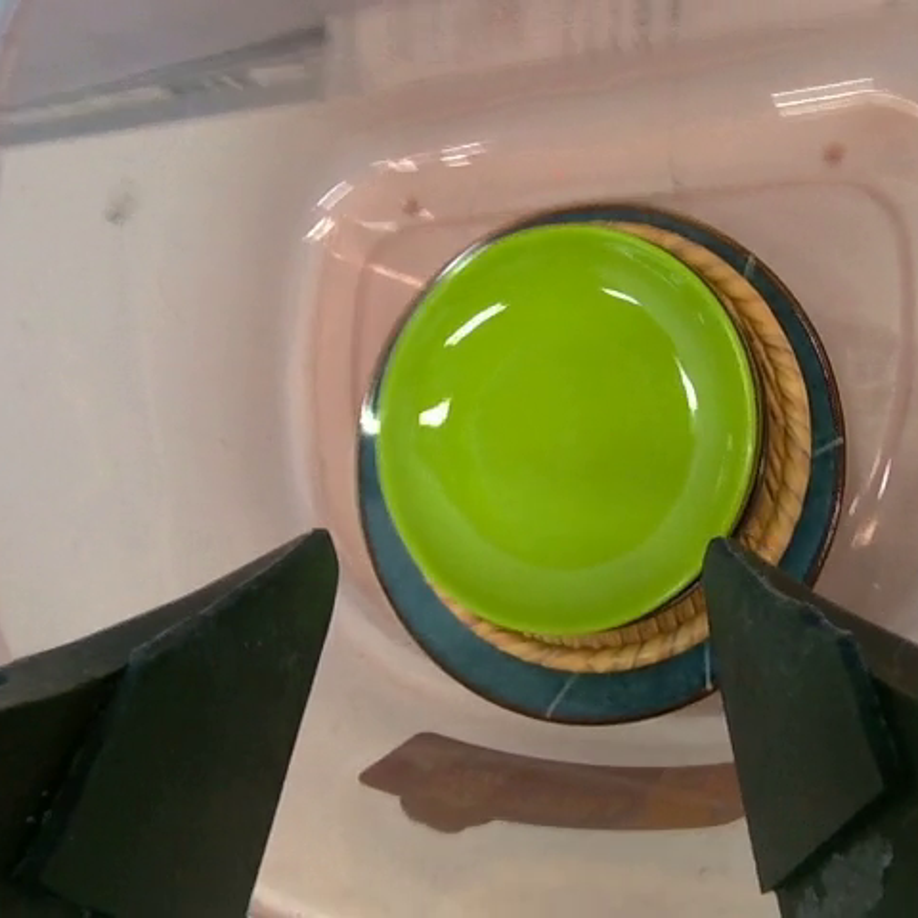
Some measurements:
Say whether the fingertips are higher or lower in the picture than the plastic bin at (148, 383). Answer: lower
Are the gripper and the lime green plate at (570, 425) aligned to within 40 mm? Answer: no
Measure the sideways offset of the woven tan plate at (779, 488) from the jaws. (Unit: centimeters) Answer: right 8.6 cm
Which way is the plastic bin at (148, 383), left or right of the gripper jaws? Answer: left
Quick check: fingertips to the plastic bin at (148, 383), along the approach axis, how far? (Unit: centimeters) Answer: 25.7 cm
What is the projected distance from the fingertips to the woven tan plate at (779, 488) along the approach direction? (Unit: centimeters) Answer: 8.0 cm
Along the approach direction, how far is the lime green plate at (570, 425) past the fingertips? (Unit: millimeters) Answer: 115 mm
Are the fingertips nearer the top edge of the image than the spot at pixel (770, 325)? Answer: no
